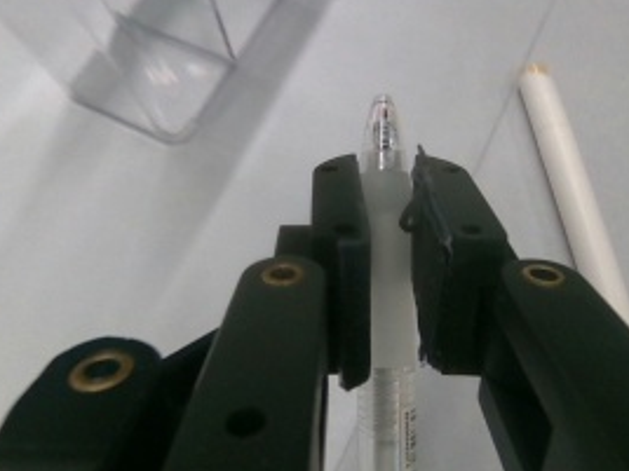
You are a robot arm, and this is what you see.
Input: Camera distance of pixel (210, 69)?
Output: 8 inches
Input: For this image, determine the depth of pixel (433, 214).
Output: 4 inches
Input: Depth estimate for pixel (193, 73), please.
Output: 8 inches
